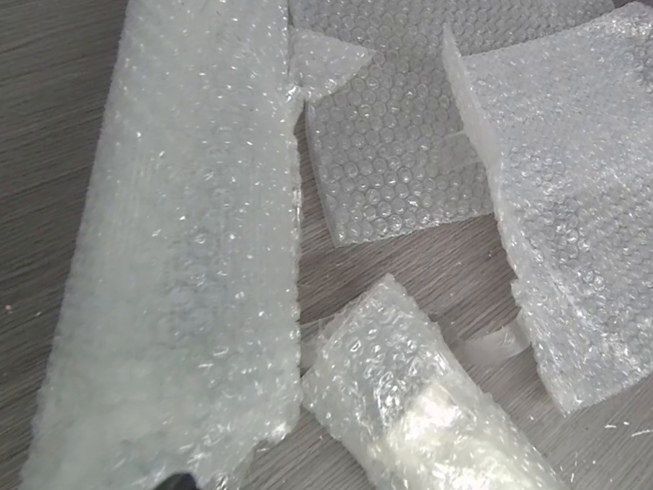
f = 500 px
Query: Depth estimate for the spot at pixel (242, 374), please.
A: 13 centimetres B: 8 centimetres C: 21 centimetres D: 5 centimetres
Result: C: 21 centimetres
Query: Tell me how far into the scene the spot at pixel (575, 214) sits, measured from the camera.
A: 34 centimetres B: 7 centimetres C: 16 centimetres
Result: A: 34 centimetres
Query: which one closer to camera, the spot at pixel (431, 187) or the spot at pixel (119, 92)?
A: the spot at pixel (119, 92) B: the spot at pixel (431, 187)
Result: A: the spot at pixel (119, 92)
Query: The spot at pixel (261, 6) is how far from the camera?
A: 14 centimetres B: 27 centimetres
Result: B: 27 centimetres
